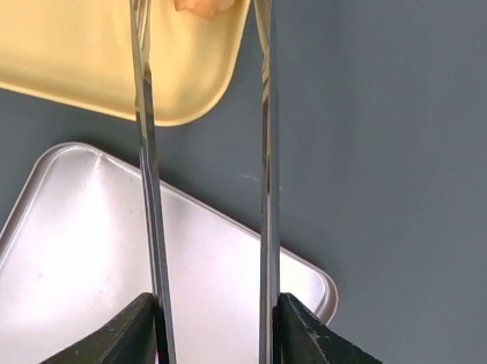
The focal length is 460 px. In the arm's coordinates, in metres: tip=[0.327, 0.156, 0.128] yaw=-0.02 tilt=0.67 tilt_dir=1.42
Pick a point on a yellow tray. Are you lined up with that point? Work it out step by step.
Yellow tray: pixel (38, 28)
Where the gripper would land, going straight down: (198, 234)
Error right in the picture ≈ -0.079 m
Error up in the picture ≈ 0.105 m
Picture right, in the arm's axes = (cos(yaw), sin(yaw)) = (cos(-0.02), sin(-0.02)) = (1.000, -0.020)
Picture up, in the arm's axes = (-sin(yaw), cos(yaw)) = (0.020, 1.000)
Move = error right × picture right + error up × picture up = -0.079 × (1.000, -0.020) + 0.105 × (0.020, 1.000) = (-0.077, 0.107) m
New position = tip + move = (0.327, 0.156) + (-0.077, 0.107) = (0.250, 0.263) m
Length of the move = √((-0.077)² + 0.107²) = 0.132 m
Lined up (within 0.02 m)? 0.132 ≥ 0.02, so no
